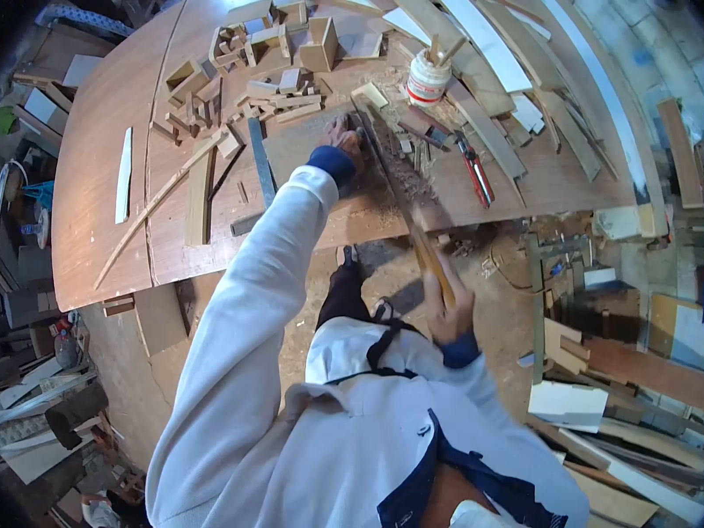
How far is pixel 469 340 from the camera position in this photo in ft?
1.15

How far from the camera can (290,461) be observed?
0.481 feet

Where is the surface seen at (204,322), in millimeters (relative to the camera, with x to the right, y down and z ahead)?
(-136, 53, 219)

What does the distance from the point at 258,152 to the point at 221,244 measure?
216mm

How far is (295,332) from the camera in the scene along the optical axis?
130.2cm

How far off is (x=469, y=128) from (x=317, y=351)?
1.849 ft

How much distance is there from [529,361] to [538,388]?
21.5 cm

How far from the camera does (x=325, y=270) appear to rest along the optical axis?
1320 millimetres

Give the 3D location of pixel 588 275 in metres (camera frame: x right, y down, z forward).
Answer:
(1.419, 0.057, 1.163)

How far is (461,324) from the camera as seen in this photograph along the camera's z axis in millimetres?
340

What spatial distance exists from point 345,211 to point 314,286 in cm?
82.7

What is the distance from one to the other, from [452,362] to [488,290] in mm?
1098

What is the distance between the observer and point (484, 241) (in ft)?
4.04

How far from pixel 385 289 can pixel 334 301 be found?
0.57m

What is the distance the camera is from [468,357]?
34.7 centimetres

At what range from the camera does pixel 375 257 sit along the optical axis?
1.28 meters

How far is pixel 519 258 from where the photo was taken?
1233 millimetres

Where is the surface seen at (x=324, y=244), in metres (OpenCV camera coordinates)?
(-0.055, -0.038, 0.534)
